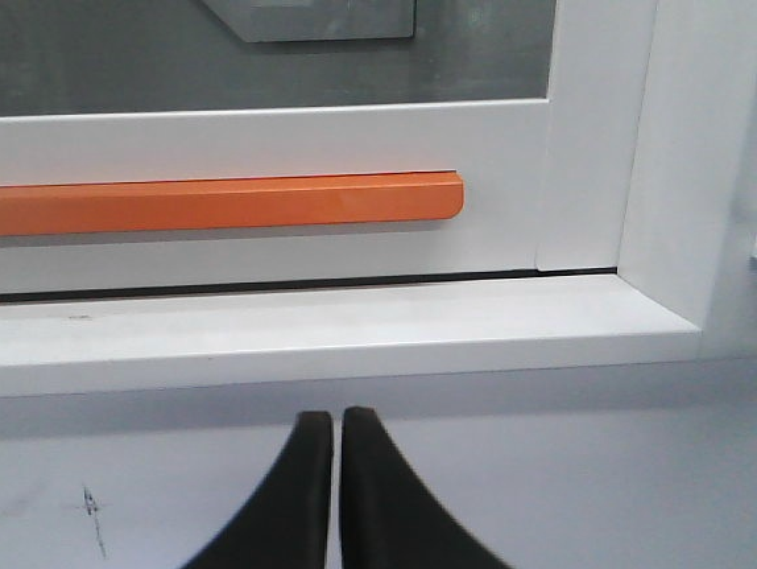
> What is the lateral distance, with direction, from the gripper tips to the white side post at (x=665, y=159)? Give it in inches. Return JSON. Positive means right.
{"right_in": 7.3}
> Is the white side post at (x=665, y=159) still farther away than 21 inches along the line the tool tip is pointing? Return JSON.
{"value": false}
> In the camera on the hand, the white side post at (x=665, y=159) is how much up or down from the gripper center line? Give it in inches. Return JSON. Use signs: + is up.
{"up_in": 0.5}
